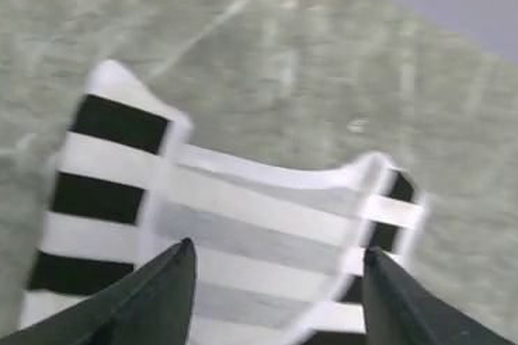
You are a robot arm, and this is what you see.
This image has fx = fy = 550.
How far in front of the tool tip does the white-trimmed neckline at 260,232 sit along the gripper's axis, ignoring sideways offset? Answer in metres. 0.11
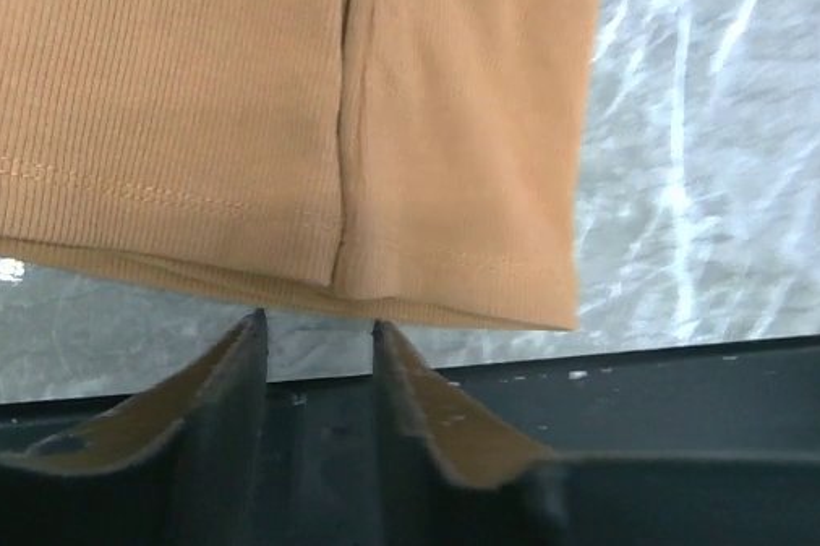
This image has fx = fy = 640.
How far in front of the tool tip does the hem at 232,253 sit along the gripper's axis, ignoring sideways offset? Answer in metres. 0.02
